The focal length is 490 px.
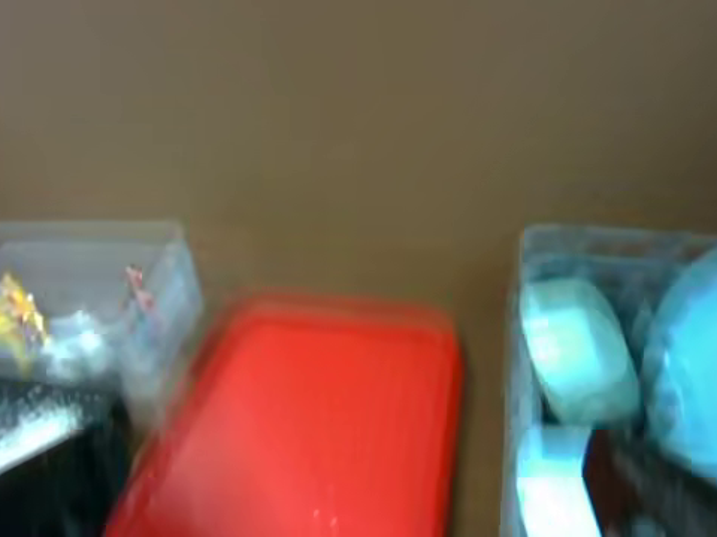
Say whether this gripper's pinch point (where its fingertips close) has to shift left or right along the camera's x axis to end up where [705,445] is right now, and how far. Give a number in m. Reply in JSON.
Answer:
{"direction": "right", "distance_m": 0.280}

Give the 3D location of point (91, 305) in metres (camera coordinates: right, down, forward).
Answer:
(-0.393, 0.054, 0.707)

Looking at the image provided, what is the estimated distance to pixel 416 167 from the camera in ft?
2.028

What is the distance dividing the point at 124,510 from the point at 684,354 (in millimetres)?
538

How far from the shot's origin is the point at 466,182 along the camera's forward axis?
619mm

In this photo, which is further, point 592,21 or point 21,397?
point 21,397

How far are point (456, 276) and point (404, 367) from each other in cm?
17.0

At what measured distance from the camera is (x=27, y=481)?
0.067 metres

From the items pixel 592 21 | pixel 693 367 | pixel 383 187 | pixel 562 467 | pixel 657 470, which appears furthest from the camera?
pixel 383 187

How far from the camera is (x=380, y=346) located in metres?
0.586

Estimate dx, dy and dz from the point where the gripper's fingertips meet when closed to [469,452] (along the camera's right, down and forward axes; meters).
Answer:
(0.111, 0.148, 0.384)

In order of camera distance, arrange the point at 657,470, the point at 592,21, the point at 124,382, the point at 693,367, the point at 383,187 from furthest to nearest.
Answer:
the point at 383,187 → the point at 124,382 → the point at 592,21 → the point at 693,367 → the point at 657,470

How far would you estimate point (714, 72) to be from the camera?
0.482 m

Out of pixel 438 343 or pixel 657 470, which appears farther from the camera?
pixel 438 343

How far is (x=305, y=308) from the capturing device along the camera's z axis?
65.5cm

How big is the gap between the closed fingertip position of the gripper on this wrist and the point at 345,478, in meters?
0.413

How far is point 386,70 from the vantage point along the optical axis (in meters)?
0.544

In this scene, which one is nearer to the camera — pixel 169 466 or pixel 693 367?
pixel 693 367

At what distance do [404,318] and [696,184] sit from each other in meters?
0.376

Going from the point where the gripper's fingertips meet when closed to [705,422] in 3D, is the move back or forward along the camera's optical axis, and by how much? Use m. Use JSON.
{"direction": "forward", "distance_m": 0.298}

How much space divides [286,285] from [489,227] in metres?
0.294

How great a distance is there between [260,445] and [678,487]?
0.489 metres

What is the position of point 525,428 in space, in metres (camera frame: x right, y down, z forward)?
(0.144, 0.139, 0.420)

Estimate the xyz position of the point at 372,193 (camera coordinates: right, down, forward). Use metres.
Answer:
(0.019, -0.102, 0.657)

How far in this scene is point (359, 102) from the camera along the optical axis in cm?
57.5

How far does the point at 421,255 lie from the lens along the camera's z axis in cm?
70.8

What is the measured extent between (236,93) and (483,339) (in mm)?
427
